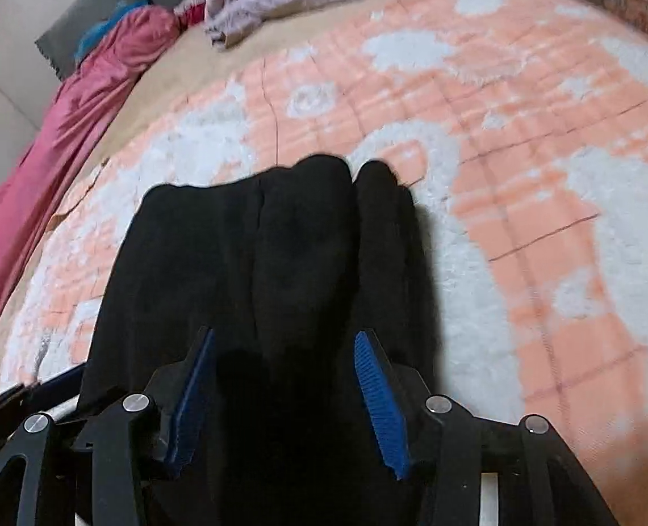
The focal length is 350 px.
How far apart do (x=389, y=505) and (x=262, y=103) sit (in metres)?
0.41

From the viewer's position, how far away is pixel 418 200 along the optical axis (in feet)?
0.70

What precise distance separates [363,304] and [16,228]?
2.802 ft

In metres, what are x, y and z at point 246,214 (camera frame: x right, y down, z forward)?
(-0.048, -0.030, 0.209)

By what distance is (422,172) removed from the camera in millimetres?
224

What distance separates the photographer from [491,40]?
27.6 centimetres

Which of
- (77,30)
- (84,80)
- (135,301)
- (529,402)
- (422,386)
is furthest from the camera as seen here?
(77,30)

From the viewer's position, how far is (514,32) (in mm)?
270

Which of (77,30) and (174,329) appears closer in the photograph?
(174,329)

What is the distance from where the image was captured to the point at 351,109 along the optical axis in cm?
30.3

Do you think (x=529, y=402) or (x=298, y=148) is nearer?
(x=529, y=402)

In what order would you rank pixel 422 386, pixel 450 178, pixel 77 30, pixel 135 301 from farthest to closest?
1. pixel 77 30
2. pixel 450 178
3. pixel 135 301
4. pixel 422 386

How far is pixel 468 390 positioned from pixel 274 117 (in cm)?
33.0

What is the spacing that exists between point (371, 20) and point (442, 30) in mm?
145

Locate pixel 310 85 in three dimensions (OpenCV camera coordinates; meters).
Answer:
(-0.011, -0.202, 0.363)

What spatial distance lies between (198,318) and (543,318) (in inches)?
6.85

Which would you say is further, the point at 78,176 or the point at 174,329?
the point at 78,176

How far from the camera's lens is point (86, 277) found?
356 millimetres

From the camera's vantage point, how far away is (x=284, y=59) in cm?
45.8

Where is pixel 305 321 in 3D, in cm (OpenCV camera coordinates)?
(-0.8, 2.5, 15.0)

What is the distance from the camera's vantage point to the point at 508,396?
0.13 m

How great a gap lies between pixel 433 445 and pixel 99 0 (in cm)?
235.1

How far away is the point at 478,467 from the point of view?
56 millimetres
